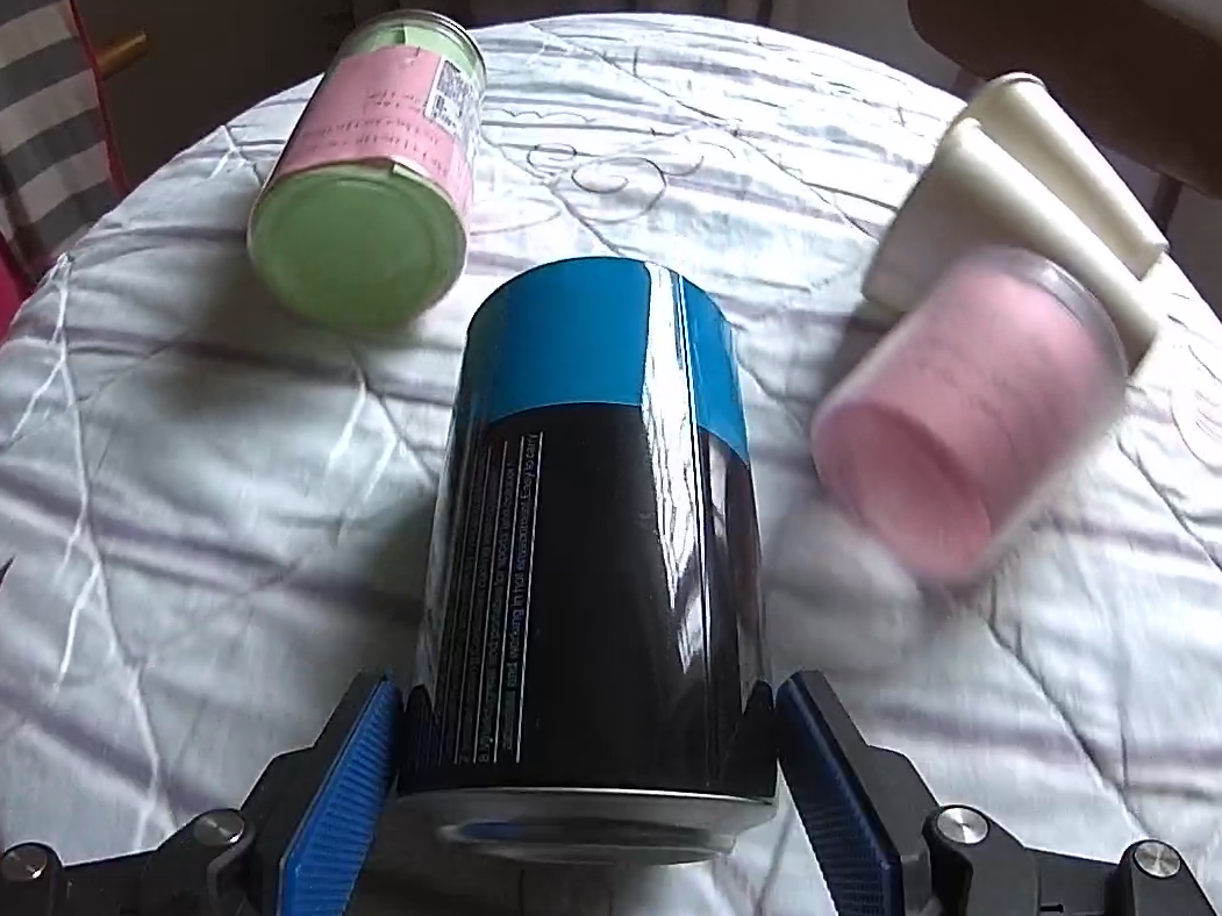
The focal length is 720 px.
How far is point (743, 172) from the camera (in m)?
0.268
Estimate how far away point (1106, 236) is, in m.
0.193
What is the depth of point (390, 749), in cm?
10.9
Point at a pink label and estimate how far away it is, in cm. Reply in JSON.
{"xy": [402, 105], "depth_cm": 18.9}
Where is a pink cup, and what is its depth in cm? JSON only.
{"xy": [945, 441], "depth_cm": 13.4}
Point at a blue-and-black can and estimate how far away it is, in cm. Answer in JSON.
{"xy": [590, 713], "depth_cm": 9.4}
